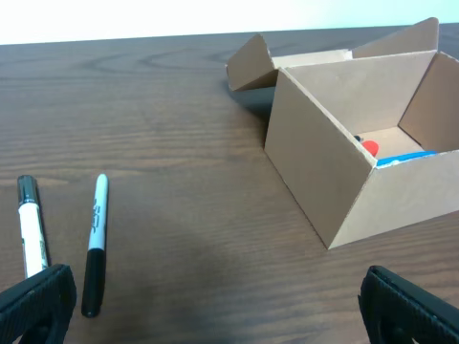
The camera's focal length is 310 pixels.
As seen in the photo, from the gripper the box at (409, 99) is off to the right.
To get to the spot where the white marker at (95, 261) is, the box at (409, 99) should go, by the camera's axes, 32.1 cm left, 15.3 cm down and 12.7 cm back.
